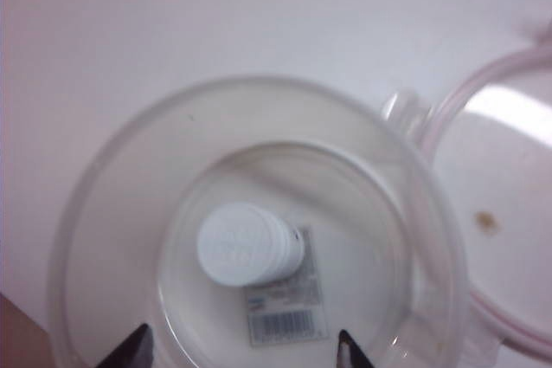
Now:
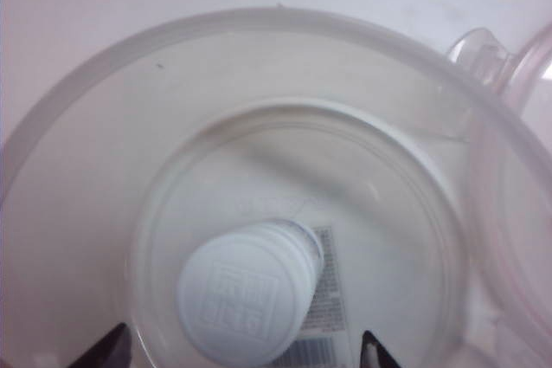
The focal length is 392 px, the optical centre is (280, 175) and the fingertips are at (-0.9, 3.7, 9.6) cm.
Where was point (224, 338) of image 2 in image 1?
[226, 268]
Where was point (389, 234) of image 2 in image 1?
[353, 230]
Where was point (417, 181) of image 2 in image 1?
[372, 194]
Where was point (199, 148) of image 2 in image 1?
[217, 171]
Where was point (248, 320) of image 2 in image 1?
[241, 256]
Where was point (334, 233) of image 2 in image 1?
[313, 230]
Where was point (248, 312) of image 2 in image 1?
[242, 250]
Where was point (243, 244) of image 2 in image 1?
[241, 209]
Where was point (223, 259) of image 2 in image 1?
[227, 219]
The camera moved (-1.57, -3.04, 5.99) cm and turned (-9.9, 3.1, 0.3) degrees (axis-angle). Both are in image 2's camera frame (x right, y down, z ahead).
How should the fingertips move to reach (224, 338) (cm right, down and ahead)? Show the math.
In image 1: (226, 268)
Lens distortion: small
Without the rotation = (226, 268) rotated by (9.9, -3.1, -0.3) degrees = (206, 199)
Disparity in y = 199 - 338 = -139 px
Pixels from centre = 199 - 175 = 24 px
Depth = (focal length · move down - pixels from centre · move ahead) / disparity = (392 · (-3.04) - 24 · 5.99) / (-139) = (-1191.68 - 143.76) / (-139) = -1335.44 / (-139) = 9.6 cm
Right of the camera = (x - centre x) · depth / focal length = (224 - 280) · 9.6 / 392 = -1.4 cm
Down from the camera = (y - centre y) · depth / focal length = (338 - 175) · 9.6 / 392 = 4.0 cm
Offset = (right, down, depth) - fingertips = (-1.4, 4.0, 9.6) - (-0.9, 3.7, 9.6) = (-0.5, 0.3, 0.0) cm
Between the fingers? yes
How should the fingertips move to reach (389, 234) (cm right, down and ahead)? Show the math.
In image 1: (353, 230)
Lens distortion: small
Without the rotation = (353, 230) rotated by (9.9, -3.1, -0.3) degrees = (331, 161)
Disparity in y = 161 - 234 = -73 px
Pixels from centre = 161 - 175 = -14 px
Depth = (focal length · move down - pixels from centre · move ahead) / disparity = (392 · (-3.04) - (-14) · 5.99) / (-73) = (-1191.68 - (-83.86)) / (-73) = -1107.82 / (-73) = 15.2 cm
Right of the camera = (x - centre x) · depth / focal length = (389 - 280) · 15.2 / 392 = 4.2 cm
Down from the camera = (y - centre y) · depth / focal length = (234 - 175) · 15.2 / 392 = 2.3 cm
Offset = (right, down, depth) - fingertips = (4.2, 2.3, 15.2) - (-0.9, 3.7, 9.6) = (5.1, -1.4, 5.6) cm
Between the fingers? no
